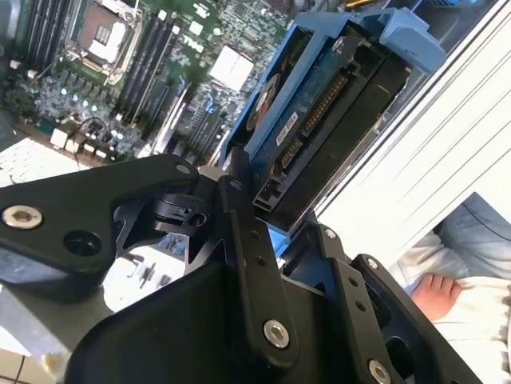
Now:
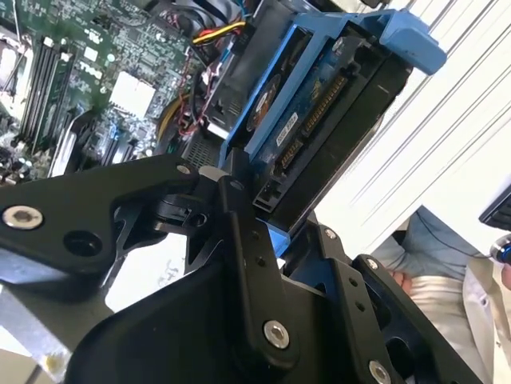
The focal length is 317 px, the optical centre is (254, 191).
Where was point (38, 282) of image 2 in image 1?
on the gripper
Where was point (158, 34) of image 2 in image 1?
[263, 10]
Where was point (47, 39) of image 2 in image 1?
[162, 12]
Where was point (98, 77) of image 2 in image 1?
[199, 50]
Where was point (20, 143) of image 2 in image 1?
[118, 115]
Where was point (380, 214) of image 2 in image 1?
[448, 195]
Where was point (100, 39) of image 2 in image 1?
[207, 14]
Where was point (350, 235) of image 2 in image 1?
[417, 216]
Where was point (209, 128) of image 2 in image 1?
hidden
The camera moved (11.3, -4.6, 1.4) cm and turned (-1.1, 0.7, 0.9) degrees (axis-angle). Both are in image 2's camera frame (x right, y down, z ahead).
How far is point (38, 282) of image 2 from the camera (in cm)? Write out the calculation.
Same point in image 1: it moves with the camera, so can't triangulate
Estimated depth ≈ 6.0 cm
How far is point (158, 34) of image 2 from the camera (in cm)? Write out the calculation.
Same point in image 1: (263, 10)
Lens distortion: small
Corrected for the turn = (263, 10) rotated by (1.1, -0.7, -0.9) degrees = (256, 2)
Disparity in x = 256 - 158 = 98 px
Pixels from centre = 256 - 254 = 2 px
Depth = (focal length × move right - pixels from centre × move ahead) / disparity = (317 × 11.3 - 2 × 1.4) / 98 = (3582.1 - 2.8) / 98 = 3579.3 / 98 = 36.5 cm
